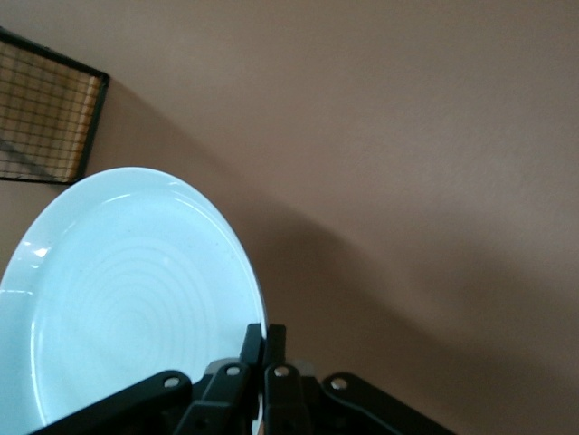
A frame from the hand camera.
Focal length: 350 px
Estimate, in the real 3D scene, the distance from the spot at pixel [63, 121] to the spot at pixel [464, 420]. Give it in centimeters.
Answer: 55.0 cm
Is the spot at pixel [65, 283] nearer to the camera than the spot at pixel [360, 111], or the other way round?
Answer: the spot at pixel [65, 283]
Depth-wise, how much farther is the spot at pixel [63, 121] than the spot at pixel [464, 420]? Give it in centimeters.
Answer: 18.8 cm
